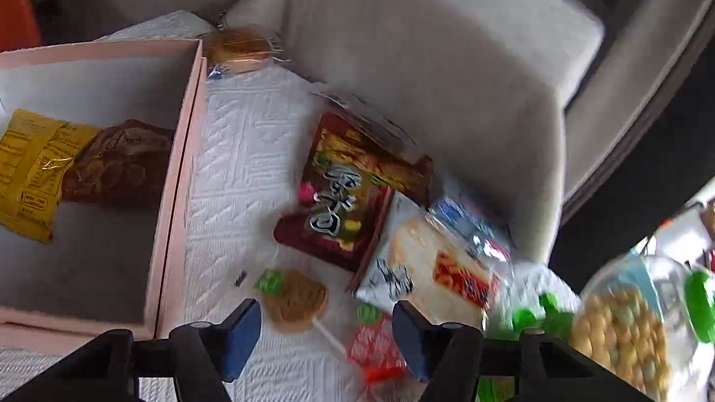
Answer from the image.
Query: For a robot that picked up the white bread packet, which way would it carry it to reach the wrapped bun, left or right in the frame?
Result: Left.
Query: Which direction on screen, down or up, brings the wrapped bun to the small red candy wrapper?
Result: Down.
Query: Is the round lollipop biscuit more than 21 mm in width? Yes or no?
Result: Yes.
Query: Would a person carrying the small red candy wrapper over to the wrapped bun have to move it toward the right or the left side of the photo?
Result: Left.
